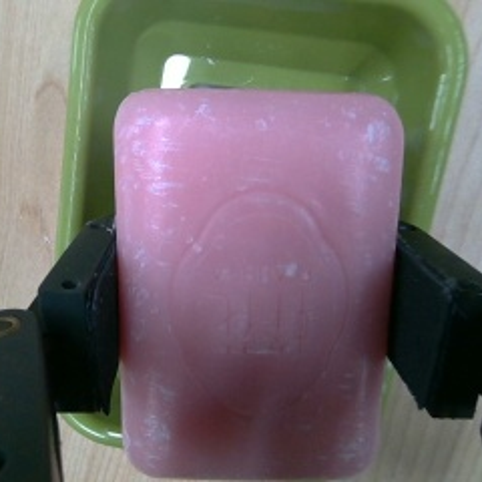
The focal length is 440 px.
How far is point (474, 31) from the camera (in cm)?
12.4
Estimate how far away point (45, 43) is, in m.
0.14
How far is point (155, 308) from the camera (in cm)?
6.8
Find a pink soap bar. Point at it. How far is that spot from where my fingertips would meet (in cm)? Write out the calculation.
Where the fingertips would meet: at (240, 270), depth ≈ 11.4 cm
Pink soap bar: at (258, 185), depth ≈ 6.5 cm
Forward = object depth - fingertip depth = 6.5 - 11.4 = -4.9 cm
Right of the fingertips ≈ -0.1 cm
Down from the fingertips ≈ -1.6 cm
Distance = √(forward² + right² + down²) = √((-4.9)² + (-0.1)² + (-1.6)²) = 5.2 cm
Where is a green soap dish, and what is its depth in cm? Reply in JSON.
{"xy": [382, 47], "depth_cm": 10.5}
